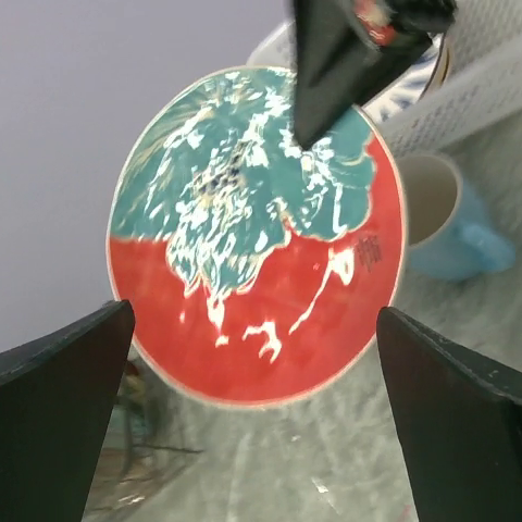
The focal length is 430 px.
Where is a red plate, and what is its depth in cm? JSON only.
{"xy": [256, 249], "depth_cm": 27.6}
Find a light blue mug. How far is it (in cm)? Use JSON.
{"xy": [457, 245], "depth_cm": 30.3}
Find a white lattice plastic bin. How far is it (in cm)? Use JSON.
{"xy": [512, 46], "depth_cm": 29.5}
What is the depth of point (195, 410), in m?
0.566
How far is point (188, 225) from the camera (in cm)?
30.0
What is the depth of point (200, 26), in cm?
64.5
